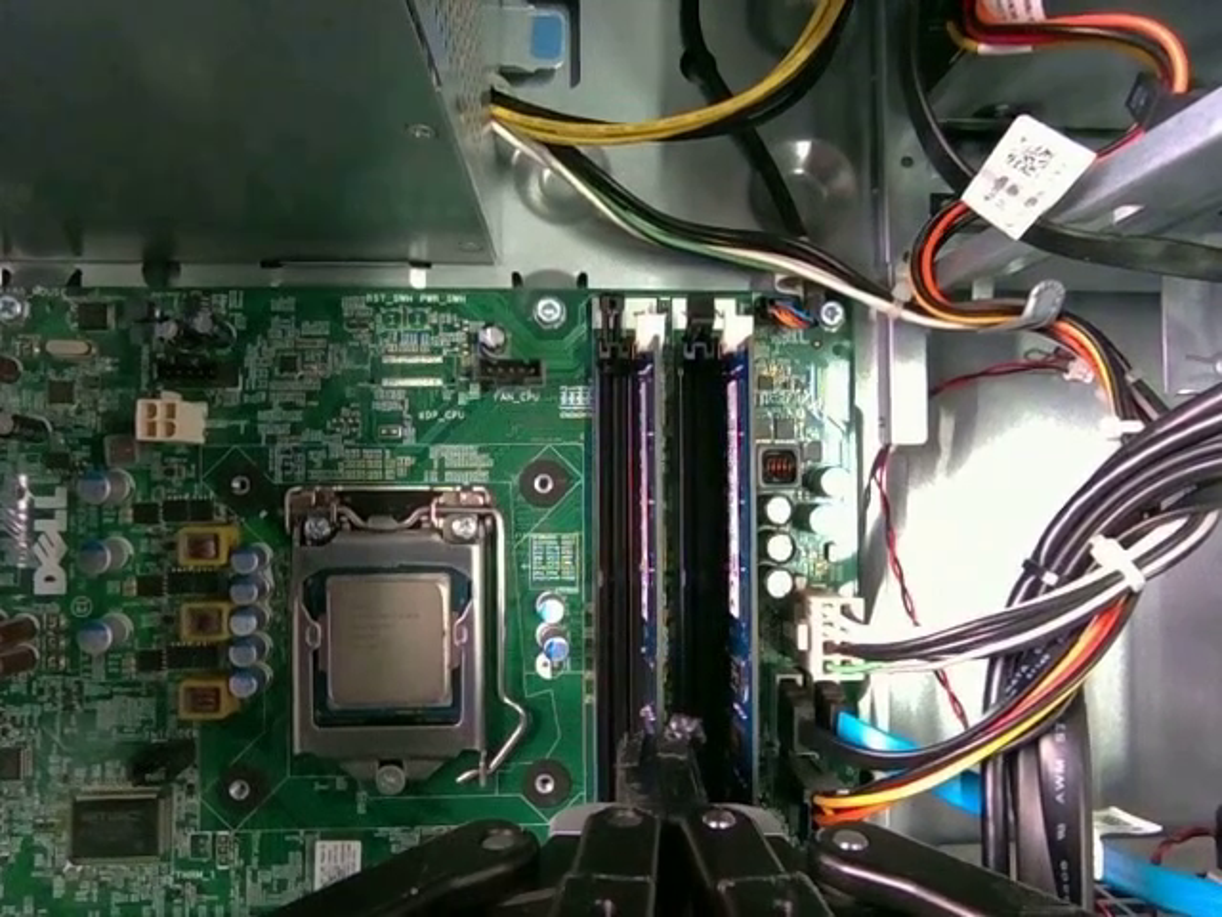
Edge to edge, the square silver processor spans 0.029 m.
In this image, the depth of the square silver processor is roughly 0.183 m.
